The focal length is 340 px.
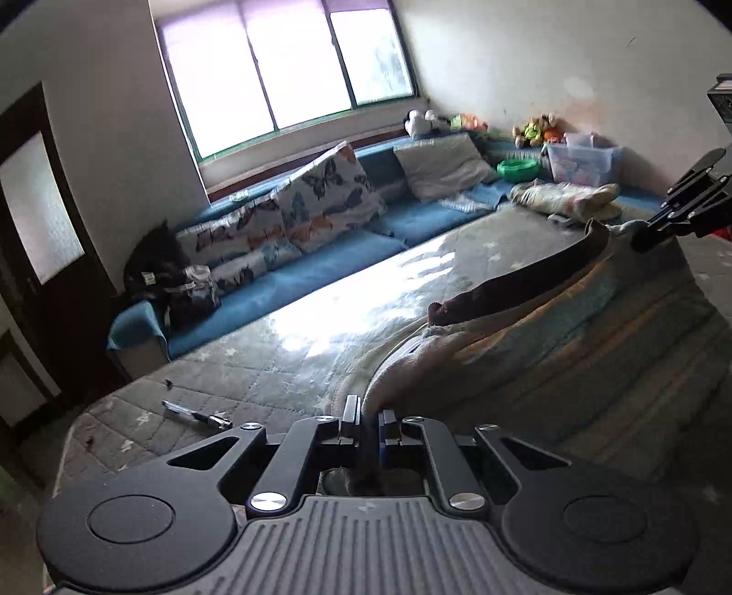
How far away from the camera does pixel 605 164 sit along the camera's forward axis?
130.0 centimetres

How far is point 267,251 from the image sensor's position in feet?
5.262

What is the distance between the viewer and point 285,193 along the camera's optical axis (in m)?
1.680

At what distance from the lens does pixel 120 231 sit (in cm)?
149.9

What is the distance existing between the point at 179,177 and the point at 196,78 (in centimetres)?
111.9

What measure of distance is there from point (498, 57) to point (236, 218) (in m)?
2.033

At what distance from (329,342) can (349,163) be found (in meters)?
1.639

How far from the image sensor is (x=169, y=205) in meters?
1.592

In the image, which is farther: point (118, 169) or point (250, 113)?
point (250, 113)

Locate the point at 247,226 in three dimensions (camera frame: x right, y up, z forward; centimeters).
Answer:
(-63.2, 48.6, 162.7)

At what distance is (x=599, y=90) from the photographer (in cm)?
121.9

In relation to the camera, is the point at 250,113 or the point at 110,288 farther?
the point at 250,113

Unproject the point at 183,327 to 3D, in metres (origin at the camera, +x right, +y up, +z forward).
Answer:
(-0.775, -0.033, 1.258)

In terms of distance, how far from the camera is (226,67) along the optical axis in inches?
74.72

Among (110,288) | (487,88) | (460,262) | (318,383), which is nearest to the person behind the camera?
(318,383)

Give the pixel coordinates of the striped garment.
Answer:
[572, 330]

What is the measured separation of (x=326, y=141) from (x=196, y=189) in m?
1.167

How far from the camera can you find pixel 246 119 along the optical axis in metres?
2.169
